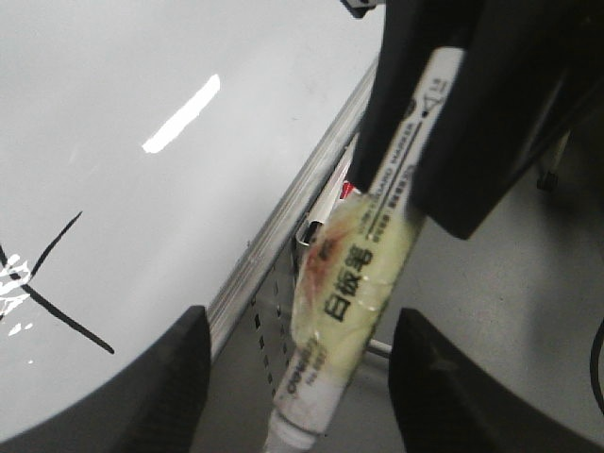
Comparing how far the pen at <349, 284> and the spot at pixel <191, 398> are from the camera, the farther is the pen at <349, 284>.
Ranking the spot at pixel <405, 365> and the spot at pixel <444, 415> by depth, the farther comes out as the spot at pixel <405, 365>.
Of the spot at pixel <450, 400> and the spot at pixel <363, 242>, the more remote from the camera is the spot at pixel <363, 242>.
